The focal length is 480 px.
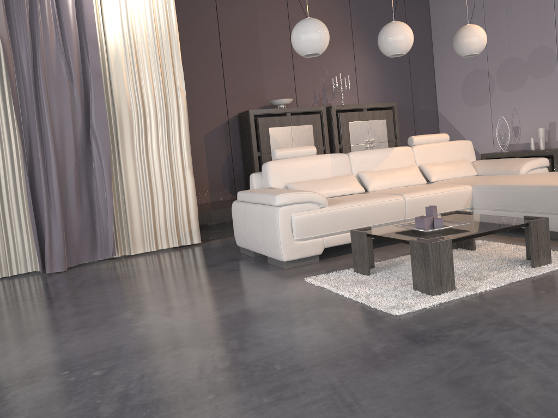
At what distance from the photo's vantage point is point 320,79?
21.8ft

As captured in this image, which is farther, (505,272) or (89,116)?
(89,116)

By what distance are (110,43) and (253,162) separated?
2.16m

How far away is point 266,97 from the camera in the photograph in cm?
630

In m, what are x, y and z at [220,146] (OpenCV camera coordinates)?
(-0.73, -0.49, 6.04)

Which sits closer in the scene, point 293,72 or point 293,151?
point 293,151

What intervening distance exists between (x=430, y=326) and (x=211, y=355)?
932 mm

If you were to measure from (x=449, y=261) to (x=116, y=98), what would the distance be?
128 inches

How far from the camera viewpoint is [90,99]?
13.7 ft

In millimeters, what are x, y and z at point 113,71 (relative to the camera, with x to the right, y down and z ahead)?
(-1500, -1028, 4363)

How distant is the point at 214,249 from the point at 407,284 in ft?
7.12

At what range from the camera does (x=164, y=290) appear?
122 inches

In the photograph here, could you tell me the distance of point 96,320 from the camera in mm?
2606

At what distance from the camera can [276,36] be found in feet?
20.9

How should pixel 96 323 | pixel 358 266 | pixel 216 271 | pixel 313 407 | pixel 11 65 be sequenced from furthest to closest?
pixel 11 65, pixel 216 271, pixel 358 266, pixel 96 323, pixel 313 407

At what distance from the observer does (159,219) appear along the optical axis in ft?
15.0

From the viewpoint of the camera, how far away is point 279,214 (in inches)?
130

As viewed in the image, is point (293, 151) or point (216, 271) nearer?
point (216, 271)

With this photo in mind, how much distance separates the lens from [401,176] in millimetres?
4390

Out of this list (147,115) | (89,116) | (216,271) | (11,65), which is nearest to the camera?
(216,271)

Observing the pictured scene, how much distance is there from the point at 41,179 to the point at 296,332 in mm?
2834

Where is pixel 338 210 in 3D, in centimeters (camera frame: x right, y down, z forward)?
(43, 18, 347)

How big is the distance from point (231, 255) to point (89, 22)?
2339 mm
